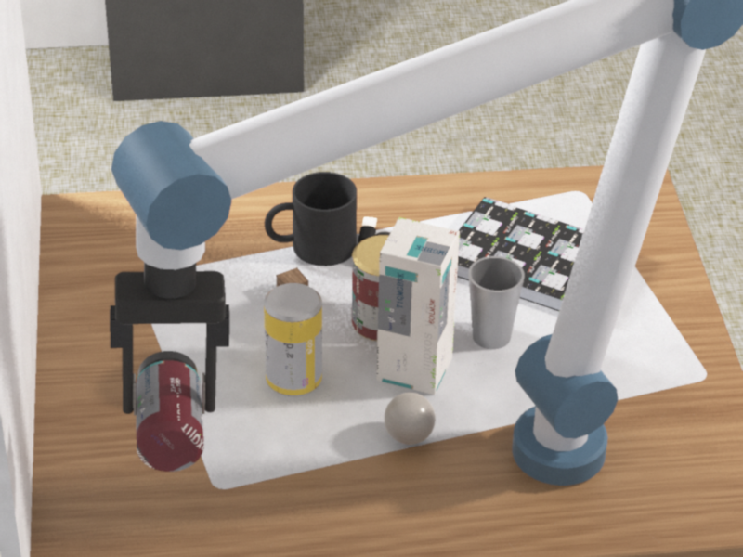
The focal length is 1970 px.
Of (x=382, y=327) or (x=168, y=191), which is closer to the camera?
(x=168, y=191)

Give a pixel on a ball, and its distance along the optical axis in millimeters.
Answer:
[410, 418], 2183 millimeters

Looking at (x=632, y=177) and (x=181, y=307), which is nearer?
(x=181, y=307)

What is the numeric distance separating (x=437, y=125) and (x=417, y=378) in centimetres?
205.0

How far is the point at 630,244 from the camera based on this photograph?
6.580 feet

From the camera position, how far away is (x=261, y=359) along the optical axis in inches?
91.54

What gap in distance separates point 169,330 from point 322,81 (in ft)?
6.89

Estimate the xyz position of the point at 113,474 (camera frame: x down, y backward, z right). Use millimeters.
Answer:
(217, -2178, -284)

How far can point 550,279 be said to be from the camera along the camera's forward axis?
241.4cm

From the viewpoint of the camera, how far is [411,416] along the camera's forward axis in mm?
2183

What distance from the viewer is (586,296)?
2.04 meters

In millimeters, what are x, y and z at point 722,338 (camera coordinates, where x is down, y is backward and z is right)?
(72, -2368, 421)

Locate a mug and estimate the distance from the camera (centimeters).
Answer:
(319, 218), 241.0 centimeters

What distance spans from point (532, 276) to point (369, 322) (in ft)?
0.74

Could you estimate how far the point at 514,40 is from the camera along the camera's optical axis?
1796mm

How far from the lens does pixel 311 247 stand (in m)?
2.44

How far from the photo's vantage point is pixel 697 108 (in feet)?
14.24

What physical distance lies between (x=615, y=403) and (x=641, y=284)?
1.124 feet
